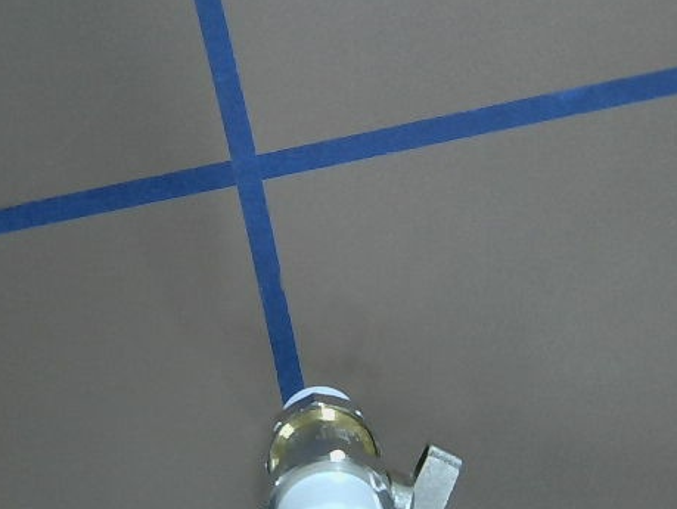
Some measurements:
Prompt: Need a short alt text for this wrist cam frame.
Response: Metal valve fitting on a taped grey surface

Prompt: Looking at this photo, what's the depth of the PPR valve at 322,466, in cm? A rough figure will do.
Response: About 19 cm.

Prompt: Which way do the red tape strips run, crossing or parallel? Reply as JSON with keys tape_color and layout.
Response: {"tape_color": "blue, not red", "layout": "crossing"}

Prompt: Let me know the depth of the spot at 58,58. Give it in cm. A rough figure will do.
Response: Estimated at 25 cm.

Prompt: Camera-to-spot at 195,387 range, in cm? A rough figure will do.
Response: The spot at 195,387 sits about 27 cm away.

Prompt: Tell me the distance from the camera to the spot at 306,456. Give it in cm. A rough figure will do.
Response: Depth: 20 cm.

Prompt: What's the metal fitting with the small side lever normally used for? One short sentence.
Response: It's a valve, used to open or shut off flow through a pipe.

